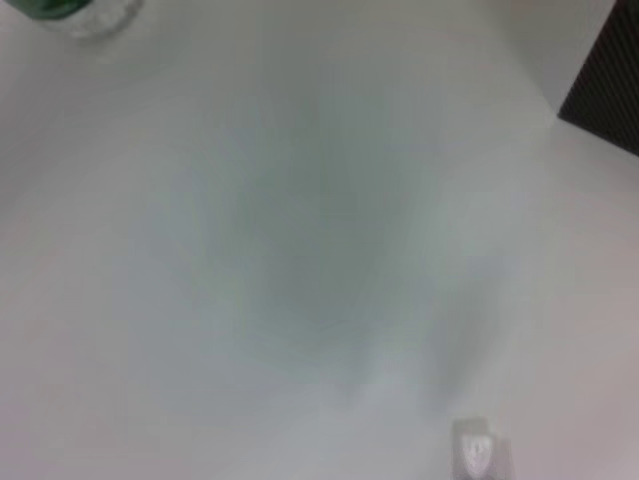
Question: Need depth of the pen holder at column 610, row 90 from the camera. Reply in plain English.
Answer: The range from the camera to the pen holder at column 610, row 90 is 20.2 cm.

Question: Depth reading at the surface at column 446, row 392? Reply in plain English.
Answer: The range from the camera to the surface at column 446, row 392 is 25.1 cm.

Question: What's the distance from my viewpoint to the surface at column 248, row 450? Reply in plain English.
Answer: In camera coordinates, the surface at column 248, row 450 has a depth of 26.6 cm.

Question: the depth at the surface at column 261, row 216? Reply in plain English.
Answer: From the lens, the surface at column 261, row 216 is about 27.5 cm away.

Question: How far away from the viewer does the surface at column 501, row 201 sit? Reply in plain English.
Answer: The surface at column 501, row 201 appears at a camera distance of 25.3 cm.

